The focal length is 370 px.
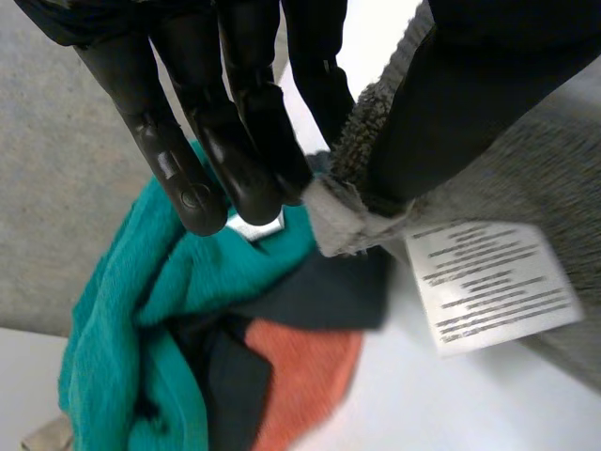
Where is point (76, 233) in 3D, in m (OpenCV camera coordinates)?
(-0.335, 0.007, 0.544)

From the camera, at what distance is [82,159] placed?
0.520 meters

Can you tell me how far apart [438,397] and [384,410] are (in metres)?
0.035

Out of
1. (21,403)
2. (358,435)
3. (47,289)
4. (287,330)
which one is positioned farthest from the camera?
(47,289)

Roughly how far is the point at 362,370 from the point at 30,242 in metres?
0.526

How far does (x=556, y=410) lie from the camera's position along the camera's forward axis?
0.466 ft

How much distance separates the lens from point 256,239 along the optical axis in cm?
25.9

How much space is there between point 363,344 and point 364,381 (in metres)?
0.022

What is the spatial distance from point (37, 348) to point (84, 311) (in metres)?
0.318

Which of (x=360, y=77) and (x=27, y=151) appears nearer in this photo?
(x=360, y=77)

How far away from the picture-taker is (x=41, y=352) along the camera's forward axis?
1.742 feet

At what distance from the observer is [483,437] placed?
0.531 ft

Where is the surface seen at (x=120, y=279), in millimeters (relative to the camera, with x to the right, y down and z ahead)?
(-118, 33, 240)

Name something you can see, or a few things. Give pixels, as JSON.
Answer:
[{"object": "white label", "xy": [493, 282]}]

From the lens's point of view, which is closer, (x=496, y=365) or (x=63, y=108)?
(x=496, y=365)

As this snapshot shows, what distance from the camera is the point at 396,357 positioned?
0.208 meters

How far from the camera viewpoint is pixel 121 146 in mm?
534

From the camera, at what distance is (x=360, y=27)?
38.3 centimetres
